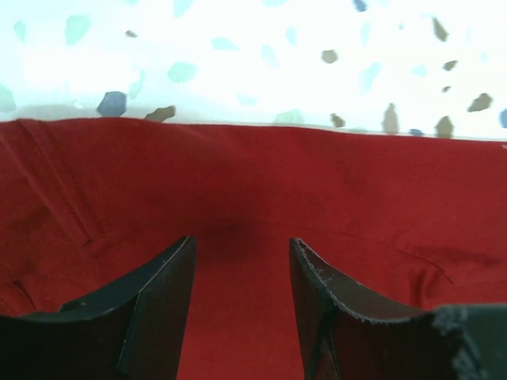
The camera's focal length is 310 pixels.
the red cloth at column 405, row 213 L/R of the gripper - right
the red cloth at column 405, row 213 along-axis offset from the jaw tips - 4 centimeters
